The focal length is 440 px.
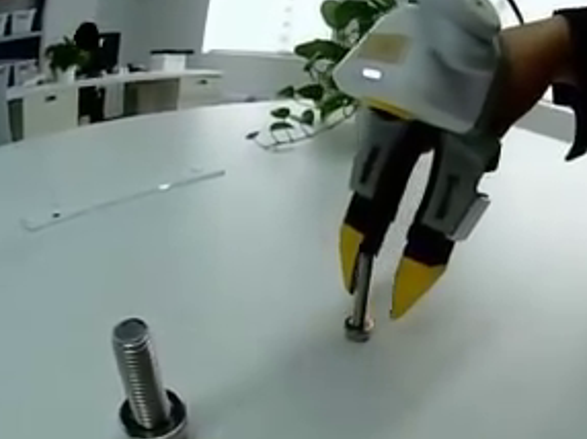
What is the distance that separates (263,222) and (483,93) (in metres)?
0.31

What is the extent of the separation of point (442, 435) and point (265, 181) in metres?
0.46

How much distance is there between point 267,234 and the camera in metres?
0.44

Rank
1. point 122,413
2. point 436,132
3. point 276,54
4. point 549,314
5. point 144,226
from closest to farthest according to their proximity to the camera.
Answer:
point 122,413 < point 436,132 < point 549,314 < point 144,226 < point 276,54

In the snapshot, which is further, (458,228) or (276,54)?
(276,54)

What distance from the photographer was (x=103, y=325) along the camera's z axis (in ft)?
0.94

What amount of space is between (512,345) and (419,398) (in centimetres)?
10.1

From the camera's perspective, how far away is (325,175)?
659mm

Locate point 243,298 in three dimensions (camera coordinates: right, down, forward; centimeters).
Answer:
(-3.9, 5.8, 32.7)

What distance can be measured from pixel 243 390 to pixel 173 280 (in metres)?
0.14

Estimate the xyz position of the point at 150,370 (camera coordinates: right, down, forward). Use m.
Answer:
(-0.066, 0.062, 0.177)

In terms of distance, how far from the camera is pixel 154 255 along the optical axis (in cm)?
38.7

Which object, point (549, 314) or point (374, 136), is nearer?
point (374, 136)

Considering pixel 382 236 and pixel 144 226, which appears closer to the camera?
pixel 382 236

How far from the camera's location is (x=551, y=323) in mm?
307

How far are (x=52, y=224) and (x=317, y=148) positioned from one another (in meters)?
0.52

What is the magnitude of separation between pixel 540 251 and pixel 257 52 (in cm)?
368.5

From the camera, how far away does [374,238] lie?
0.28 m

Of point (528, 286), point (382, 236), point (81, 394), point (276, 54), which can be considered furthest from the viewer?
point (276, 54)

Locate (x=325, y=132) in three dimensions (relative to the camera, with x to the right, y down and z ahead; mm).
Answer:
(66, -199, 983)

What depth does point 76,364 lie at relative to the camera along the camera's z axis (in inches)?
9.64

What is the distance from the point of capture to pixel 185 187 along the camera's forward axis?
57.1cm

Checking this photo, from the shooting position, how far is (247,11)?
377.8cm
